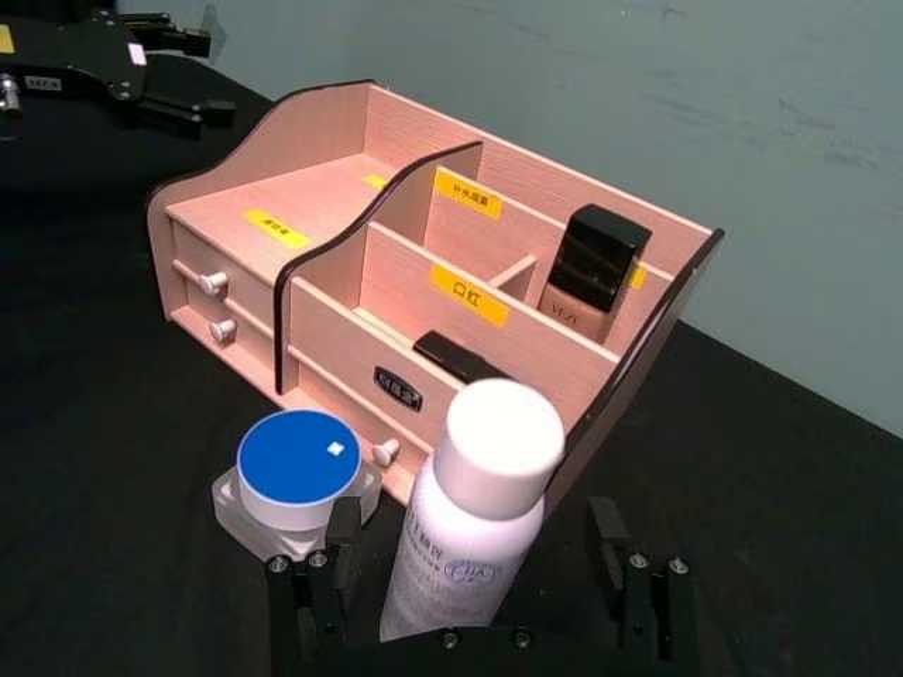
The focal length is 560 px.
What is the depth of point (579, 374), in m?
0.27
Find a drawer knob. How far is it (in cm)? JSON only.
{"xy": [212, 285], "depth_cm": 31.6}
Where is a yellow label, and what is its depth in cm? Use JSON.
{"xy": [466, 292], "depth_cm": 29.3}
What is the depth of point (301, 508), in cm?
22.7
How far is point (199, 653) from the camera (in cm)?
22.7
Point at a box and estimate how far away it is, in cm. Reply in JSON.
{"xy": [368, 222], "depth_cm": 31.5}
